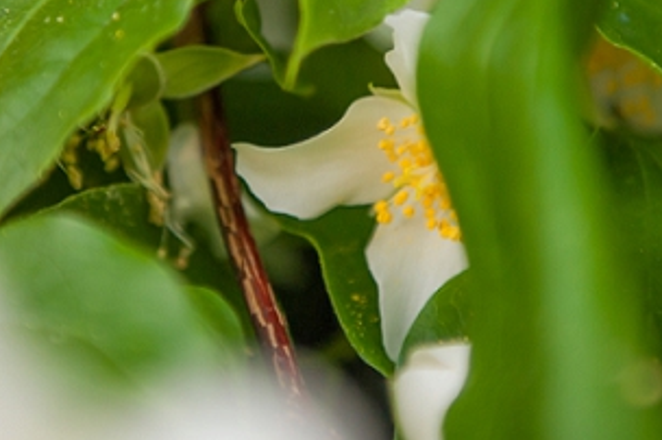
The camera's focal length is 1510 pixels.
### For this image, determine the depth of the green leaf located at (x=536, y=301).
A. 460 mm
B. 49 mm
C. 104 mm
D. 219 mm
C. 104 mm

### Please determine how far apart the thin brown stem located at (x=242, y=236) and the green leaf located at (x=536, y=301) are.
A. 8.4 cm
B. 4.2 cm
B. 4.2 cm

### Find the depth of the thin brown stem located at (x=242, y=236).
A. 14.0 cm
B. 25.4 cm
A. 14.0 cm

